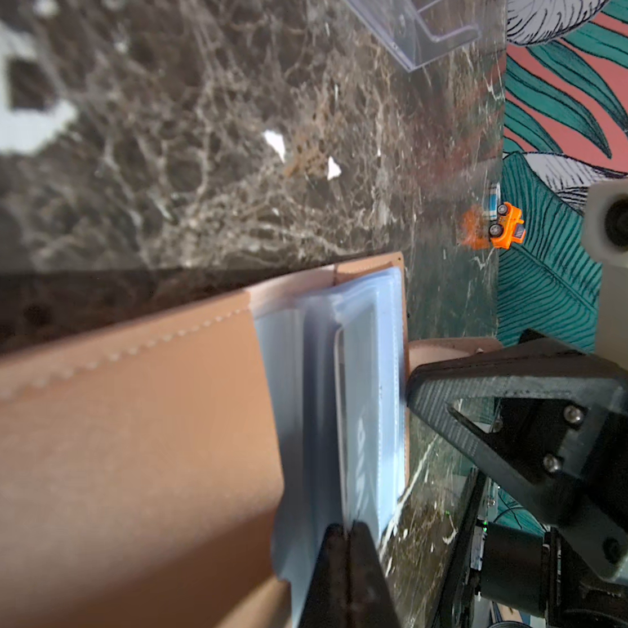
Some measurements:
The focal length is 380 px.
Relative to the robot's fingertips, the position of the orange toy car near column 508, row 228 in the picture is higher.
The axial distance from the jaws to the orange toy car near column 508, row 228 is 359 millimeters.
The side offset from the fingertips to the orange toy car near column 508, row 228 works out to 179 millimeters right.
